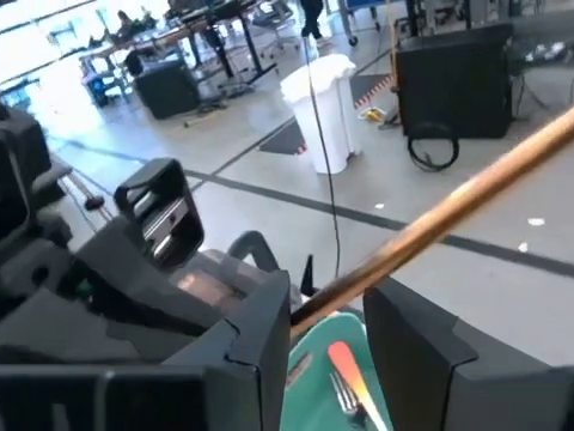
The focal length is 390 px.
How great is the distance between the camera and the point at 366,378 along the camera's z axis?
1.238 feet

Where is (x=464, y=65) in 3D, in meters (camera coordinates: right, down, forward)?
(0.916, -0.773, 1.968)

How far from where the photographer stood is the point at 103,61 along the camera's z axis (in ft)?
15.58

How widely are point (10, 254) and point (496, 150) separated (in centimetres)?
233.9

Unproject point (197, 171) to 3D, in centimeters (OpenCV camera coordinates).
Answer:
(-71.0, -34.9, 311.6)

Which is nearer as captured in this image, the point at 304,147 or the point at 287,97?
the point at 287,97

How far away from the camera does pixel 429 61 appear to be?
201.2 cm

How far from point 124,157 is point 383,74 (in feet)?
8.66

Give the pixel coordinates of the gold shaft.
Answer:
[477, 180]

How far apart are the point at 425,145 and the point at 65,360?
7.931 feet

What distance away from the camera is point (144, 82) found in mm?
4254

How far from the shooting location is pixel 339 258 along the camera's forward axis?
71.08 inches

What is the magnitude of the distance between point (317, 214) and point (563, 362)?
4.222ft

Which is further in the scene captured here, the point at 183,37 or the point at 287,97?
the point at 183,37

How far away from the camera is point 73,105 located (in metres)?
4.83

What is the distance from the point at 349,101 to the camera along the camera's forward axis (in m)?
2.39

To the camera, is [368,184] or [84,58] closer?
[368,184]

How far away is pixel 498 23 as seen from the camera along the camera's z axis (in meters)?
2.04
